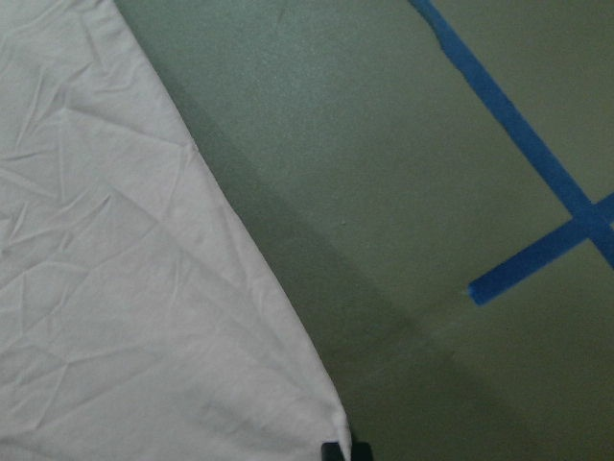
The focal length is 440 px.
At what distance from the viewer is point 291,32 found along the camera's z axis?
8.59 inches

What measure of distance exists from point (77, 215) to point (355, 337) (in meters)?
0.141

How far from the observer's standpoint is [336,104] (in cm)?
20.8

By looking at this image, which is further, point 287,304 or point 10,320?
point 10,320

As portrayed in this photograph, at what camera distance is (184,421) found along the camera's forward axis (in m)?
0.183

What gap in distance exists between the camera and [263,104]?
0.213 meters

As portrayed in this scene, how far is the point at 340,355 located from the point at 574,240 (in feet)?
0.353

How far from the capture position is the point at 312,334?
189 mm

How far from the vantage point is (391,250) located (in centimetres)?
19.2

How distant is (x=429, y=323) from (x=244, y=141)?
0.117m

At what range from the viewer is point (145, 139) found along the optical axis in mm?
214

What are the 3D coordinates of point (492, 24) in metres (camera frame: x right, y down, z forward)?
(0.085, -0.095, 0.205)

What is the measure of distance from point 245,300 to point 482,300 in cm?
9.8

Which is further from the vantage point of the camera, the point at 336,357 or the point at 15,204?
the point at 15,204

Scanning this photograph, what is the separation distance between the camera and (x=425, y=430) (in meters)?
0.175

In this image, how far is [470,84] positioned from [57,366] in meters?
0.225

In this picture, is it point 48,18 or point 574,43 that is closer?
point 574,43

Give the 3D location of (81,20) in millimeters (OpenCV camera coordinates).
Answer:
(-119, -109, 232)

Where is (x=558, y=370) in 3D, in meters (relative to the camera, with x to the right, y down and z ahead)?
(0.098, 0.055, 0.174)

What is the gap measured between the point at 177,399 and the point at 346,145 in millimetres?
132

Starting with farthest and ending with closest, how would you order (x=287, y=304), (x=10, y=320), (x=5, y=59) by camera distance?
(x=5, y=59), (x=10, y=320), (x=287, y=304)

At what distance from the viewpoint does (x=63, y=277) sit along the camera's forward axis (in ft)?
0.674

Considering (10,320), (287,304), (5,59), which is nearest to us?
(287,304)
